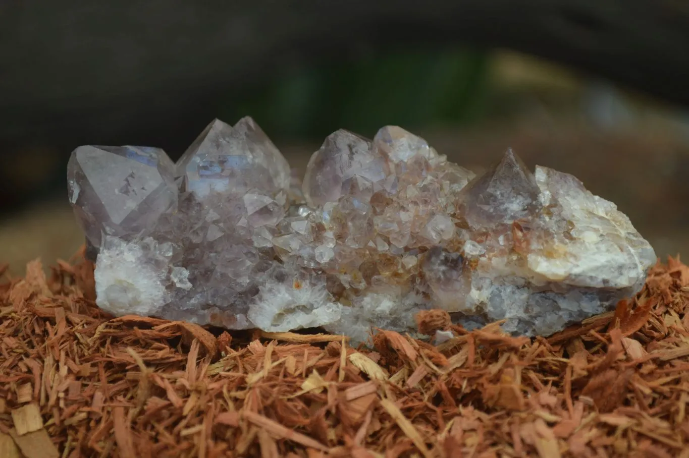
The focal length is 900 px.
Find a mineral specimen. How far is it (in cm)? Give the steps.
Location: (349, 237)
Edge pixels: (76, 213), (655, 258)
Size in pixels = √((655 - 76)² + (258 - 213)²) = 581 px
Real size ≈ 13.5 cm
Distance from the camera = focal length · real size / size in pixels = 900 · 13.5 / 581 = 20.9 cm
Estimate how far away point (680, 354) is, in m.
0.203
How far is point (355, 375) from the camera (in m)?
0.201
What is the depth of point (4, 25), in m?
0.297
